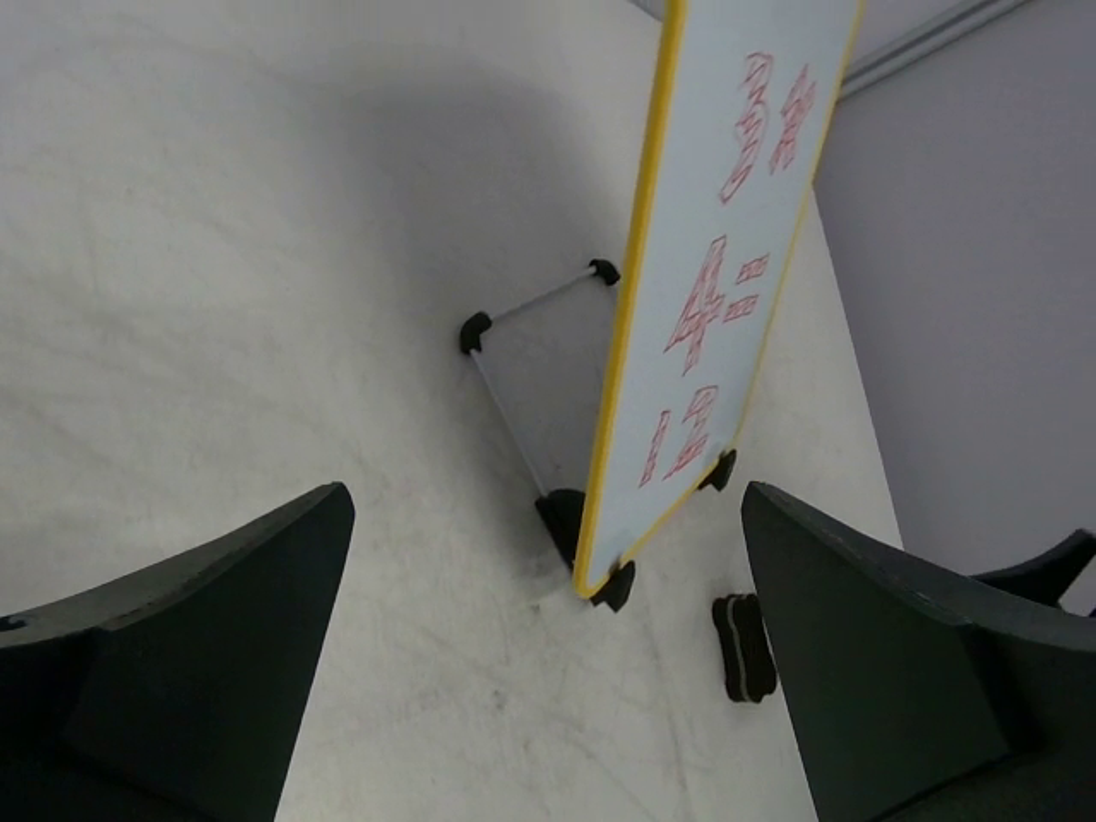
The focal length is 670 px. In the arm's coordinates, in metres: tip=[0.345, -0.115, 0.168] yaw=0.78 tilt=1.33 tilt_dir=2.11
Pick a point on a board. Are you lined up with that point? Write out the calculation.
Board: at (747, 77)
Where the gripper would land if it went straight down: (261, 567)
Error right in the image ≈ 0.098 m
Error up in the image ≈ 0.186 m
Image right, in the arm's axes = (cos(yaw), sin(yaw)) = (cos(0.78), sin(0.78)) = (0.711, 0.703)
Image up, in the arm's axes = (-sin(yaw), cos(yaw)) = (-0.703, 0.711)
Move = error right × image right + error up × image up = 0.098 × (0.711, 0.703) + 0.186 × (-0.703, 0.711) = (-0.061, 0.201) m
Target = tip + move = (0.345, -0.115) + (-0.061, 0.201) = (0.284, 0.086) m
Length of the move = √((-0.061)² + 0.201²) = 0.210 m
Lined up (within 0.02 m)? 0.210 ≥ 0.02, so no
